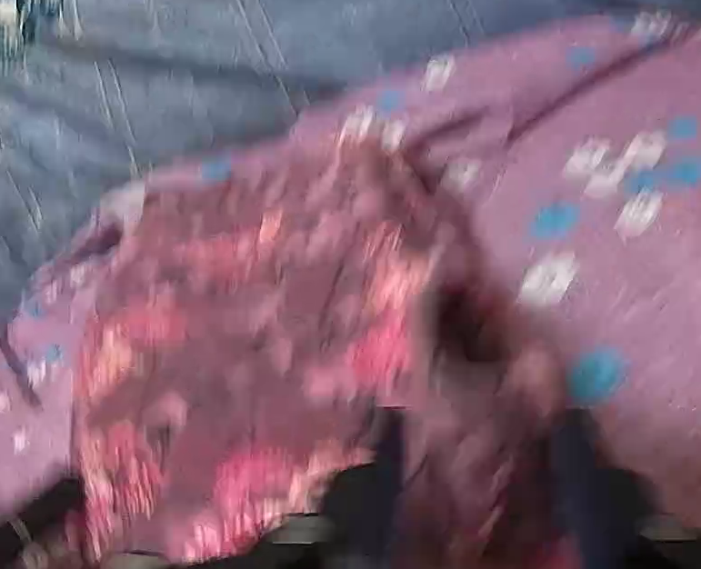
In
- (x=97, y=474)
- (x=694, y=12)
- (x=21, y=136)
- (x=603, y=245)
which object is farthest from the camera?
(x=21, y=136)

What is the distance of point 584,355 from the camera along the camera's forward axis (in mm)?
206

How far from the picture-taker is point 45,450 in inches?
12.68

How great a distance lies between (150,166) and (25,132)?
147 mm

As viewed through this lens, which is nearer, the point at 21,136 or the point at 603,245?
the point at 603,245

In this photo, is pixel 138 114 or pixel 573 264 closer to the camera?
pixel 573 264

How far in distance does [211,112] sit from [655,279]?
1.218 feet

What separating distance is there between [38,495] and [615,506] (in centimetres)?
20.1

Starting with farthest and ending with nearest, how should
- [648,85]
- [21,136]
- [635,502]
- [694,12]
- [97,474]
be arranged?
[21,136] → [694,12] → [648,85] → [97,474] → [635,502]

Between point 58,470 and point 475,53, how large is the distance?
0.401 metres

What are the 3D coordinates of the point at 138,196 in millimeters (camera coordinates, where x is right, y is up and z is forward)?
(-182, 72, 448)

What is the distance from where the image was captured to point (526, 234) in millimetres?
267

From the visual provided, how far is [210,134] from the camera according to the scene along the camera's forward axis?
45.4cm

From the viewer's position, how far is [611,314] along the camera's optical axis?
0.696 feet

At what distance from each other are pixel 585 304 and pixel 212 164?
0.936 ft

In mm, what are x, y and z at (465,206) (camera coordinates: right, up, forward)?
(64, 44, 308)

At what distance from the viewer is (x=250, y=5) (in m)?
0.414

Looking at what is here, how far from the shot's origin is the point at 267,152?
0.392 meters

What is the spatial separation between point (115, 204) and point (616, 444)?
17.06 inches

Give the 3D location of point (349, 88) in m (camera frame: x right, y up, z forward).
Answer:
(-0.005, 0.154, 0.425)

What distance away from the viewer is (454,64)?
0.376m

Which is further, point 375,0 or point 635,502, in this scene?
point 375,0

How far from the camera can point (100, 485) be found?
0.190 meters
